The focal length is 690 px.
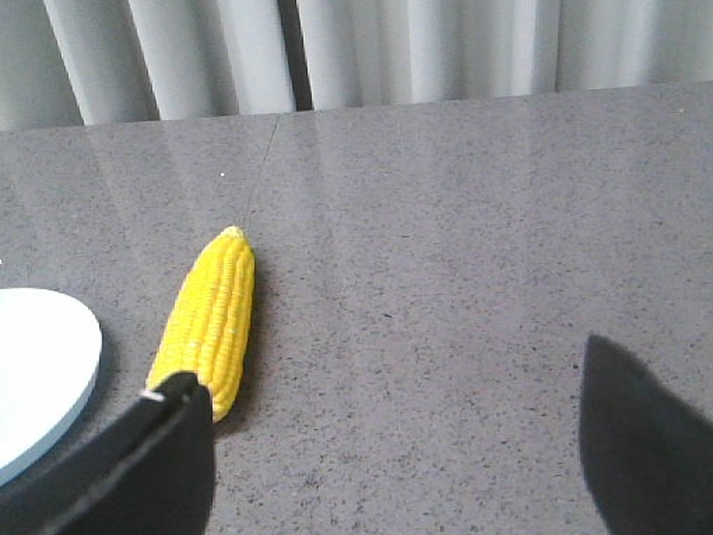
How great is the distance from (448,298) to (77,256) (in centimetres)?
30.3

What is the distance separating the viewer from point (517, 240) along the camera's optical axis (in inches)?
20.65

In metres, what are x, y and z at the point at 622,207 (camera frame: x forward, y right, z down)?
(0.547, 0.215, -0.048)

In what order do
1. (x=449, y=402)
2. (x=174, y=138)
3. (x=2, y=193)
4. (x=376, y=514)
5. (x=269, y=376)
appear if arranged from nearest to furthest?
1. (x=376, y=514)
2. (x=449, y=402)
3. (x=269, y=376)
4. (x=2, y=193)
5. (x=174, y=138)

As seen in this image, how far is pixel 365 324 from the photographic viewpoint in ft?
1.525

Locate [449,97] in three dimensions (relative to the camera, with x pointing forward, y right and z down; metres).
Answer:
(0.773, 0.106, -0.195)

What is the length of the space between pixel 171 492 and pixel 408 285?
1.315 ft

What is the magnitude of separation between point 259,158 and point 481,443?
400mm

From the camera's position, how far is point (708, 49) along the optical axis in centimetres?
72.7

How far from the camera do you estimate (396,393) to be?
1.353 ft

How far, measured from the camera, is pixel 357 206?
0.591m

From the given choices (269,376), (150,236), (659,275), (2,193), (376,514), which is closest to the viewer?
(376,514)

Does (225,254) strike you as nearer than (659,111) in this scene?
Yes

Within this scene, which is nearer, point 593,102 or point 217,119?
point 593,102

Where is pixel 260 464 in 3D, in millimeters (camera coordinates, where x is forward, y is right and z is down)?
(383, -51, 106)

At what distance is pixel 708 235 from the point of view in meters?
0.504

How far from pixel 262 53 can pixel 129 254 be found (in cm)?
29.2

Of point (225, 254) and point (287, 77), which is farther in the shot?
point (287, 77)

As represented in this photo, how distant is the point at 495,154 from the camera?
0.641 metres

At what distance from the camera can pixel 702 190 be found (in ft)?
1.817

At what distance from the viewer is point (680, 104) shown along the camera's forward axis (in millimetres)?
690

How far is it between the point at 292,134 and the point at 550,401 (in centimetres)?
42.7

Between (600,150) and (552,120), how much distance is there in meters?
0.079
